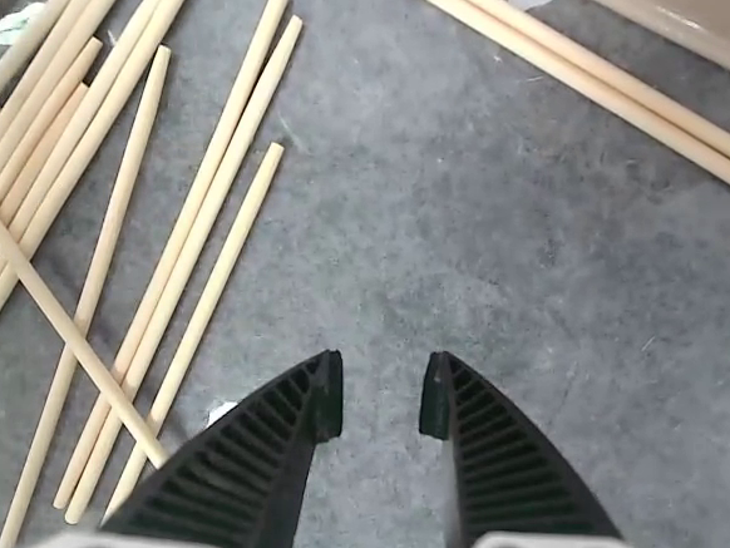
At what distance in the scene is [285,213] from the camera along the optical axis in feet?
0.625

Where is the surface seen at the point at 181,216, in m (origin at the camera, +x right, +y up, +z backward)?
(-0.062, 0.020, -0.194)

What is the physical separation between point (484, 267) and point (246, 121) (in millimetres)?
91

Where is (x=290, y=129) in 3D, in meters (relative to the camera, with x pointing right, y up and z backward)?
(-0.025, 0.047, -0.188)

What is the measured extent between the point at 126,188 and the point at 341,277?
80 millimetres

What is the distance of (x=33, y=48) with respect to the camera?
19.6 cm

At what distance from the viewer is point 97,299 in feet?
0.664

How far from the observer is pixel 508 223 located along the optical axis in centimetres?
18.0

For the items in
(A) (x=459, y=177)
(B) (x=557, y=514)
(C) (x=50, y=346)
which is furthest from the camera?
(C) (x=50, y=346)

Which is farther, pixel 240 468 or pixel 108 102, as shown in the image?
pixel 108 102

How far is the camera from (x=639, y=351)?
177 mm

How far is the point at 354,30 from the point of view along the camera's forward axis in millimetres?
182

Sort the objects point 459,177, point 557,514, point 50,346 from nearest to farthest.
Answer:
point 557,514 < point 459,177 < point 50,346

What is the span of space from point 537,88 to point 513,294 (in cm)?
6.4

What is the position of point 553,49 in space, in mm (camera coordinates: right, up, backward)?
(57, 68, -172)

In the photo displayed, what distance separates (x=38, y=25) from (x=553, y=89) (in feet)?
0.565

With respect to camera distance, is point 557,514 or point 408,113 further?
point 408,113

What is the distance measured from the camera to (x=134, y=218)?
7.81 inches

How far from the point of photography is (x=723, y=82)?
6.57 inches

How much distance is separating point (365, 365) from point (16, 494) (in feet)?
0.455

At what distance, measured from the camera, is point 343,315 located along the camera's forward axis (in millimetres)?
191

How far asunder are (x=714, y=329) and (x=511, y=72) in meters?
0.100
